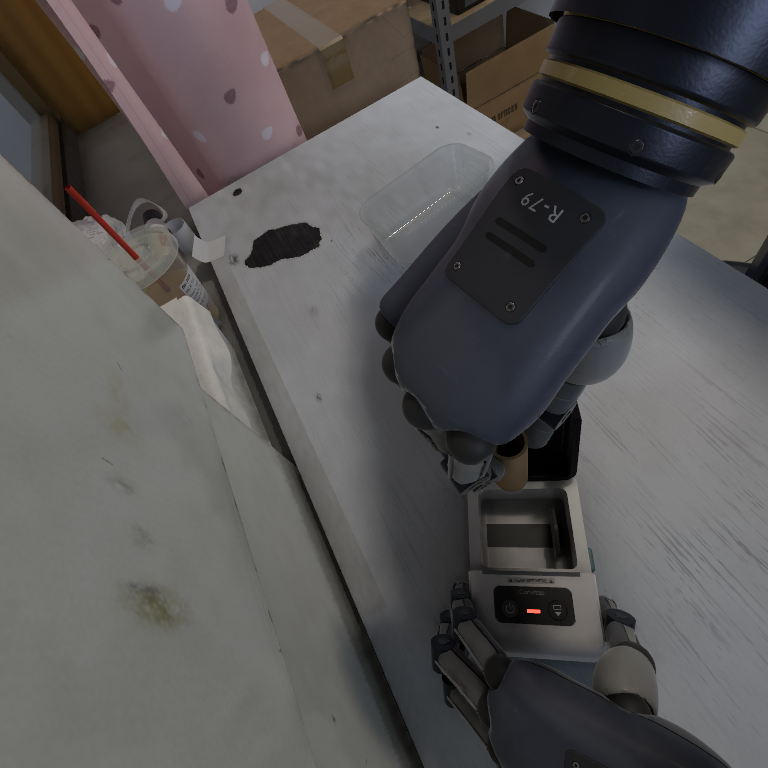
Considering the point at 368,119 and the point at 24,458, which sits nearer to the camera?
the point at 24,458

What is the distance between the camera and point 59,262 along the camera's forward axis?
18.3cm

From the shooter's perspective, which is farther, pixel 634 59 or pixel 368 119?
pixel 368 119

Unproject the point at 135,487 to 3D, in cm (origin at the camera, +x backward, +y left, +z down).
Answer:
(-14.5, 8.1, 3.4)

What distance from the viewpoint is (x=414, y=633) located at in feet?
1.125

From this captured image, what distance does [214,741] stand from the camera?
0.115 metres

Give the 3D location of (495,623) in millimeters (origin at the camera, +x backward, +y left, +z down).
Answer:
(-288, -72, 155)

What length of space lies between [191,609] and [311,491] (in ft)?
0.959

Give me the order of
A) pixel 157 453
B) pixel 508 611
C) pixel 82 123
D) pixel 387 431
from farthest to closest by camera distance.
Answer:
pixel 82 123
pixel 387 431
pixel 508 611
pixel 157 453

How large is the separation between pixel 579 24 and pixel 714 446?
1.169ft

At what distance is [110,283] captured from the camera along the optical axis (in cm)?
22.0

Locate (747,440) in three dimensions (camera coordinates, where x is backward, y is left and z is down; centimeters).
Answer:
(-35.1, -28.8, 4.5)

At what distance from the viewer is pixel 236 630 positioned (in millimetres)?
153

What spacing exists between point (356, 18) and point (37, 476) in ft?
3.239

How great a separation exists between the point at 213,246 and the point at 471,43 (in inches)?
60.73

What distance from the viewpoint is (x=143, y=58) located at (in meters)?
0.606

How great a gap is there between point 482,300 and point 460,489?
0.086 m

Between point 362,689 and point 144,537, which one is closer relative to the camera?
point 144,537

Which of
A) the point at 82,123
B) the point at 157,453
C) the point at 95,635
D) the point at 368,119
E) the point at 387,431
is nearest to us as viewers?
the point at 95,635

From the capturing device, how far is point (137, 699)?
0.101 metres

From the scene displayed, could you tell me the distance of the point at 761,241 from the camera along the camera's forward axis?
1286 mm

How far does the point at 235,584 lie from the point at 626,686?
0.186 metres

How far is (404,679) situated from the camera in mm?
329
